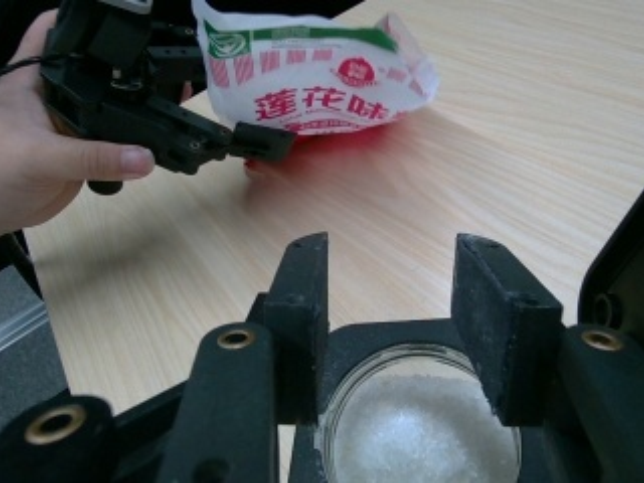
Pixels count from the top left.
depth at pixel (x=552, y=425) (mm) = 72
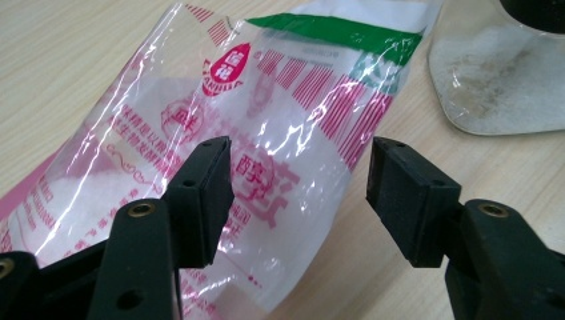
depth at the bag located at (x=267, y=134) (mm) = 106
